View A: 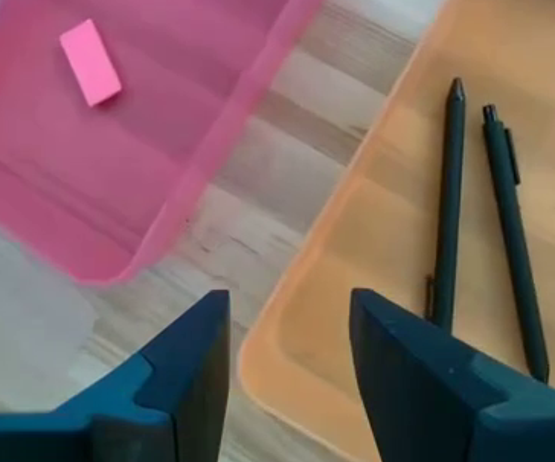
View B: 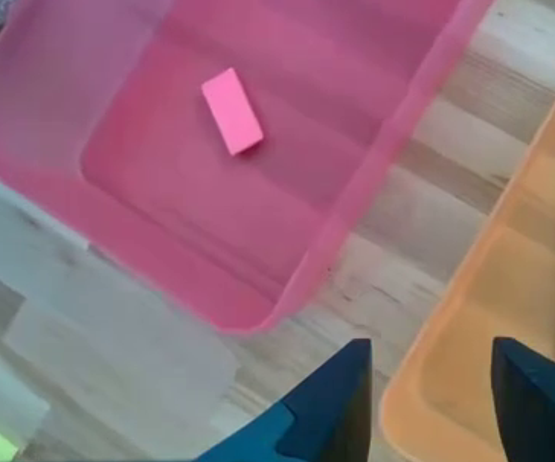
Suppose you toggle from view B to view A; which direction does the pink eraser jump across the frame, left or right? left
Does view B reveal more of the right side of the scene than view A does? no
